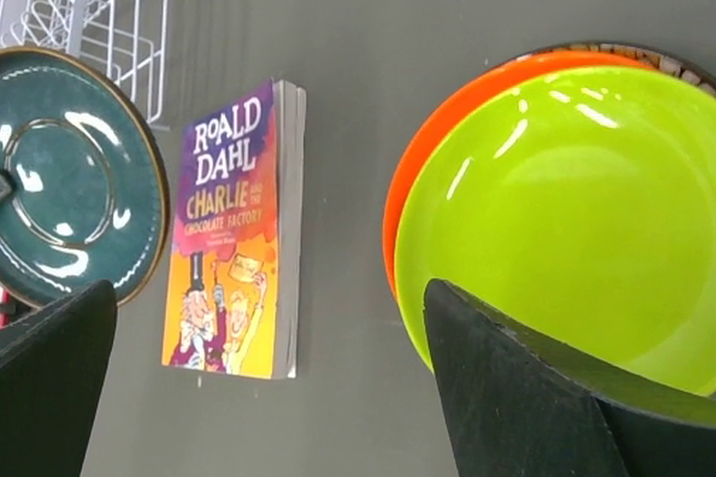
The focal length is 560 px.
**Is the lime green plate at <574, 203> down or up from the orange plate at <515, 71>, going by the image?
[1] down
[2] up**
[1] down

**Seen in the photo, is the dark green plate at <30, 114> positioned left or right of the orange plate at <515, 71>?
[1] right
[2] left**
[2] left

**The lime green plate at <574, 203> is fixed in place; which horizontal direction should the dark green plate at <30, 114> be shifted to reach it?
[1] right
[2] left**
[1] right

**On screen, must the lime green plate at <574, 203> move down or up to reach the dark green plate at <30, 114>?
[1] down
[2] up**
[2] up

